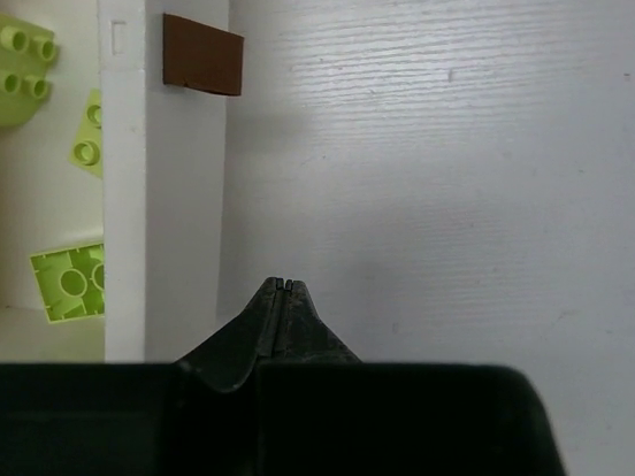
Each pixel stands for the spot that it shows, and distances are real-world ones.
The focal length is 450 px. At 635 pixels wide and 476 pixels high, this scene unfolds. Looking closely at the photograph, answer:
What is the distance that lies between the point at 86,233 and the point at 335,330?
16.0cm

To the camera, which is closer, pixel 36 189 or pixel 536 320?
pixel 36 189

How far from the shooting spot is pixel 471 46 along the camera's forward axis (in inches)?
9.82

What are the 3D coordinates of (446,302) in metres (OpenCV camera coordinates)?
(0.079, 0.040, 0.279)

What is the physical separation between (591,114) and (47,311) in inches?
11.44

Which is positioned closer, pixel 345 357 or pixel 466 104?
pixel 345 357

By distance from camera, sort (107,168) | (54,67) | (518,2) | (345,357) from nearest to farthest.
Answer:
(345,357) → (107,168) → (54,67) → (518,2)

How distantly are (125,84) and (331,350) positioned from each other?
9.0 centimetres

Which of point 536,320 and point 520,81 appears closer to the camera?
point 520,81

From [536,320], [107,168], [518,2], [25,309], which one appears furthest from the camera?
[536,320]

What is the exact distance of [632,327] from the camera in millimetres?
269

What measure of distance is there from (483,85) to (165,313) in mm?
208

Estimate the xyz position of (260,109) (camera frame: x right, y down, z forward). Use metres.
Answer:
(-0.034, -0.077, 0.269)

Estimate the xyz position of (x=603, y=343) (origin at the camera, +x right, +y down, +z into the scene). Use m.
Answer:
(0.170, 0.063, 0.273)

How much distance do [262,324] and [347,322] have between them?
0.192m

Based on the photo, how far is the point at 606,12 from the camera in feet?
0.784

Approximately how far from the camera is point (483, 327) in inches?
11.00

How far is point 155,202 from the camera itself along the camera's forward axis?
0.135 meters

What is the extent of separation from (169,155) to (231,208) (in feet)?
0.474

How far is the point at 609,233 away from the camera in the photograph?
260mm

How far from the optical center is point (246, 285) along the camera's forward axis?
0.292 metres

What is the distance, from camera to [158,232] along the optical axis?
0.457 feet

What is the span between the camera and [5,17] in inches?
6.34
